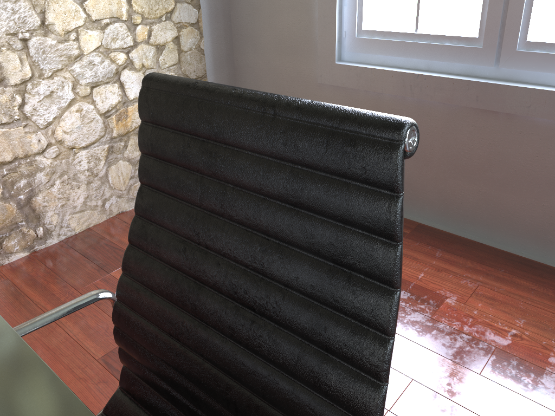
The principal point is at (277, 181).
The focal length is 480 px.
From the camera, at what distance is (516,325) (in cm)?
164

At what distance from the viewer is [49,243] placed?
2.21 metres

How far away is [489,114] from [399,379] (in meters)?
1.12

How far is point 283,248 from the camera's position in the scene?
58 cm

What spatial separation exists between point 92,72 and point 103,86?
0.26ft

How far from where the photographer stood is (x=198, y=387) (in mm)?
687

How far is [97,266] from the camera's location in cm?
205

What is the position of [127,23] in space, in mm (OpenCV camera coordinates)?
(-702, -739, 2240)

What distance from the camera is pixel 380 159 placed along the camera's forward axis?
466 mm

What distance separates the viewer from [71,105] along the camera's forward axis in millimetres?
2136

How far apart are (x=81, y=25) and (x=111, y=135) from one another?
52 centimetres

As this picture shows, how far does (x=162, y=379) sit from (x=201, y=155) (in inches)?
14.8

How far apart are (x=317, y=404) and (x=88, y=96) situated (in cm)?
198

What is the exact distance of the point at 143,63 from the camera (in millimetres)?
2353

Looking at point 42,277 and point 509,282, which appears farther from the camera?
point 42,277

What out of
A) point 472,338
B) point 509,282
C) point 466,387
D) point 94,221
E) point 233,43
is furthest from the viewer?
point 233,43

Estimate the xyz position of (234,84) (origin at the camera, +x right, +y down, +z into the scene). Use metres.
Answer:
(-0.26, -0.58, 2.88)

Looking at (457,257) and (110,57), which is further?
(110,57)

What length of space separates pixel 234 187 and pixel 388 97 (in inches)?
69.4

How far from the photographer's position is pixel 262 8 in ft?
8.38

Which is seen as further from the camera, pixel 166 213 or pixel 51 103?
pixel 51 103

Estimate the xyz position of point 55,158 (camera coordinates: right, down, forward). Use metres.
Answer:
(-0.99, -0.10, 2.14)

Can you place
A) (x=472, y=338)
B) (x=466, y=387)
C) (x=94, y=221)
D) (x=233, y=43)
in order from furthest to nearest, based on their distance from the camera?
(x=233, y=43) → (x=94, y=221) → (x=472, y=338) → (x=466, y=387)
